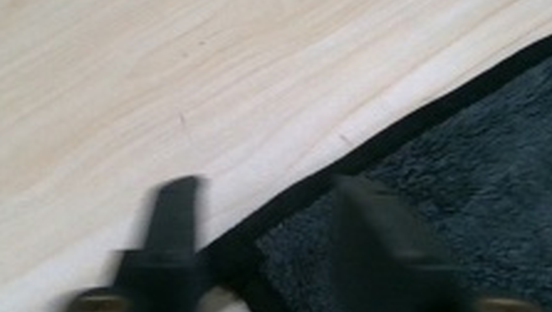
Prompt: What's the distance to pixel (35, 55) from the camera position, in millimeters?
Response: Approximately 192 mm.

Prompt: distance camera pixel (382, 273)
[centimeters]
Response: Approximately 8.3 cm.

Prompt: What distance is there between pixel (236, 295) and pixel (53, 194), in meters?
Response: Approximately 0.066 m.

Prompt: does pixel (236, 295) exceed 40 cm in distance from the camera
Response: No.

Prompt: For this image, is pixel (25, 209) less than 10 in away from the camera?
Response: Yes.

